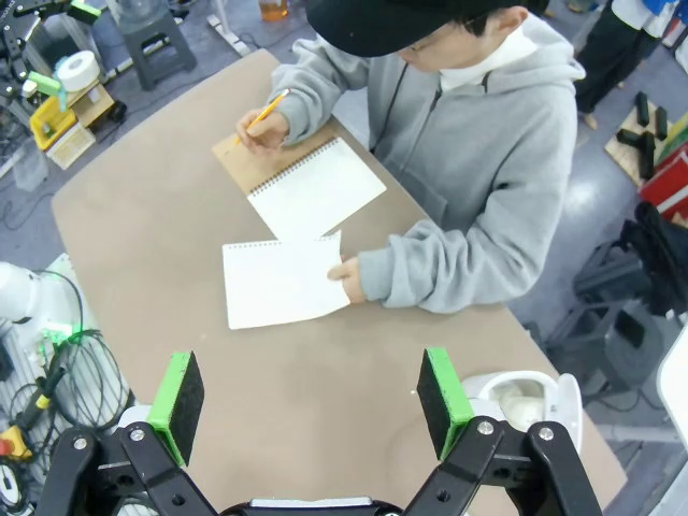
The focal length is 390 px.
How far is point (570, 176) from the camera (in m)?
1.75
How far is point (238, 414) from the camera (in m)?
0.57
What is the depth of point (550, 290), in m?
1.57
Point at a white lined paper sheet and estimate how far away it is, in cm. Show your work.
Location: (277, 284)
Opposite edges: (226, 287), (325, 276)
Span in pixels = √((325 - 226)² + (287 - 276)²) = 100 px
True span ≈ 16.7 cm
Distance = focal length · true span / span in pixels = 390 · 16.7 / 100 = 65.1 cm
